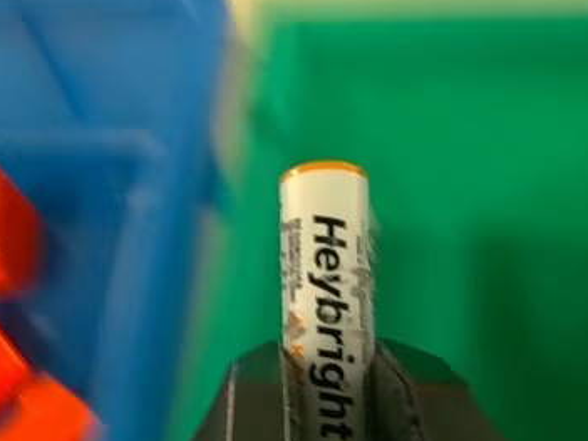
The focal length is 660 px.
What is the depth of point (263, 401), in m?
0.074
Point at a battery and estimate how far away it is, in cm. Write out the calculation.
Pixel: (327, 220)
Edge pixels: (283, 324), (372, 323)
Span in the image = √((372 - 283)² + (324 - 323)²) = 89 px
Actual span ≈ 1.2 cm
Distance from the camera = focal length · actual span / span in the image = 660 · 1.2 / 89 = 8.9 cm
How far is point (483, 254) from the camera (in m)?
0.186
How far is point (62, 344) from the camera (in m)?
0.205
